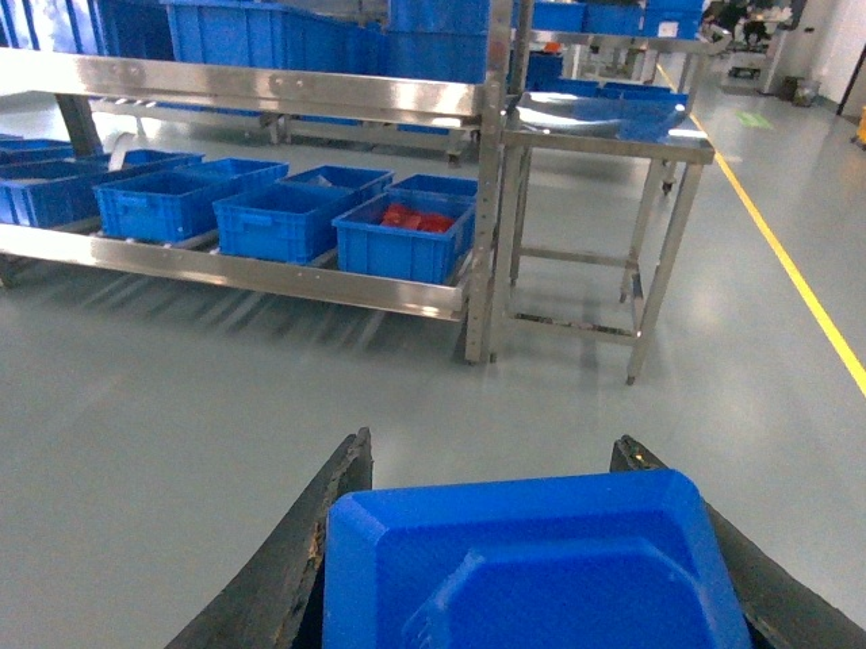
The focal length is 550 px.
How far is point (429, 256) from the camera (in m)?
1.559
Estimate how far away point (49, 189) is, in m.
1.796
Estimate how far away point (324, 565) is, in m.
0.066
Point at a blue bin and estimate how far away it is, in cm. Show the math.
Location: (600, 561)
Opposite edges: (328, 559), (721, 559)
Size in the image = 721 - 328 = 393 px
Real size ≈ 4.6 cm
Depth = focal length × real size / size in the image = 550 × 4.6 / 393 = 6.4 cm
